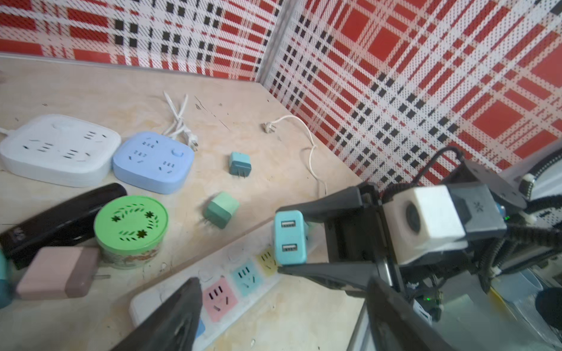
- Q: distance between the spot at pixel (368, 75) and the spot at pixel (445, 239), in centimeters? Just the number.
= 67.9
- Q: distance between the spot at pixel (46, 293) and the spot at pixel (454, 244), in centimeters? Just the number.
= 33.3
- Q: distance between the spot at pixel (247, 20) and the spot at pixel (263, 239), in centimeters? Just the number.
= 70.9
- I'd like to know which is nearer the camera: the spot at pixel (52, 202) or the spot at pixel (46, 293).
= spot at pixel (46, 293)
